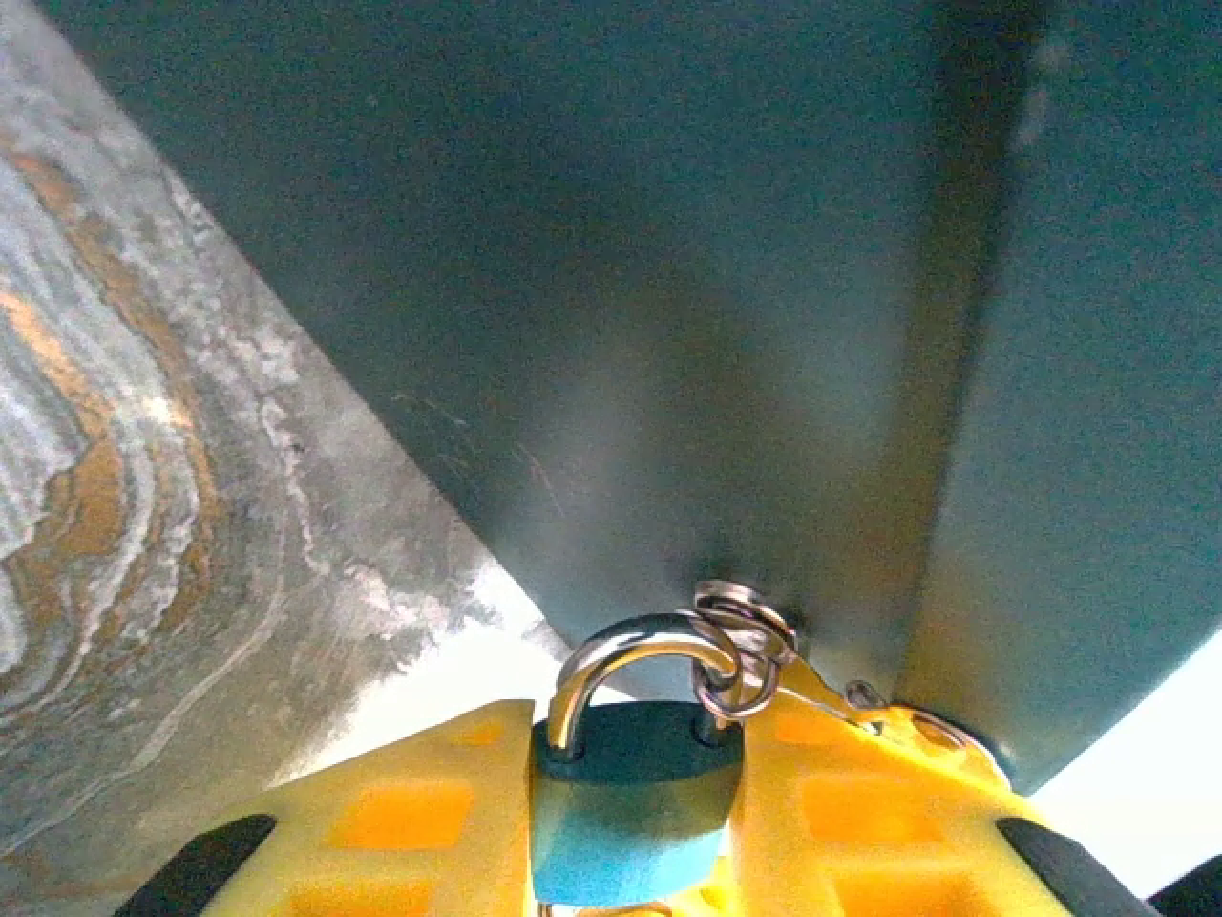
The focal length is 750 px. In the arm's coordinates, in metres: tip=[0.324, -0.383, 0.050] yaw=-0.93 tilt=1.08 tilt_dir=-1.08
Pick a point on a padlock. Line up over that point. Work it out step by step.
Padlock: pixel (634, 782)
Spot straight below the gripper: (430, 647)
Error right in the image ≈ -0.010 m (measured parallel to the ground, though from here the point appears right of the landing spot)
Error up in the image ≈ 0.009 m (measured parallel to the ground, though from here the point appears below the landing spot)
Image right, in the arm's axes = (cos(yaw), sin(yaw)) = (cos(-0.93), sin(-0.93)) = (0.598, -0.802)
Image up, in the arm's axes = (-sin(yaw), cos(yaw)) = (0.802, 0.598)
Move = error right * image right + error up * image up = -0.010 * (0.598, -0.802) + 0.009 * (0.802, 0.598) = (0.001, 0.013) m
Target = tip + move = (0.324, -0.383) + (0.001, 0.013) = (0.325, -0.370) m
Length of the move = sqrt(0.001^2 + 0.013^2) = 0.013 m
Lined up before moving (within 0.02 m)? 0.013 < 0.02, so yes
